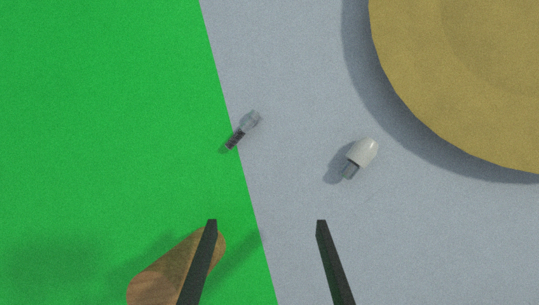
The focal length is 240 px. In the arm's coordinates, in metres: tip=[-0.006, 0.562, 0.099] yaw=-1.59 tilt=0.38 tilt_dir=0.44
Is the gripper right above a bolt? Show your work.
Bolt: pixel (244, 129)
Spot straight below the gripper: (278, 205)
Offset right in the picture ≈ -0.027 m
Offset up in the picture ≈ 0.065 m
Picture right, in the arm's axes = (cos(yaw), sin(yaw)) = (cos(-1.59), sin(-1.59)) = (-0.019, -1.000)
Picture up, in the arm's axes = (-sin(yaw), cos(yaw)) = (1.000, -0.019)
Move = offset right · picture right + offset up · picture up = -0.027 · (-0.019, -1.000) + 0.065 · (1.000, -0.019) = (0.066, 0.026) m
New position = tip + move = (-0.006, 0.562) + (0.066, 0.026) = (0.060, 0.588) m
Distance to move = √(0.066² + 0.026²) = 0.071 m
Lined up (within 0.02 m)? 0.071 ≥ 0.02, so no
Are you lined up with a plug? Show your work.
Plug: pixel (358, 157)
Spot straight below the gripper: (278, 205)
Offset right in the picture ≈ 0.061 m
Offset up in the picture ≈ 0.043 m
Picture right, in the arm's axes = (cos(yaw), sin(yaw)) = (cos(-1.59), sin(-1.59)) = (-0.019, -1.000)
Picture up, in the arm's axes = (-sin(yaw), cos(yaw)) = (1.000, -0.019)
Move = offset right · picture right + offset up · picture up = 0.061 · (-0.019, -1.000) + 0.043 · (1.000, -0.019) = (0.042, -0.062) m
New position = tip + move = (-0.006, 0.562) + (0.042, -0.062) = (0.036, 0.500) m
Distance to move = √(0.042² + (-0.062)²) = 0.075 m
Lined up (within 0.02 m)? 0.075 ≥ 0.02, so no
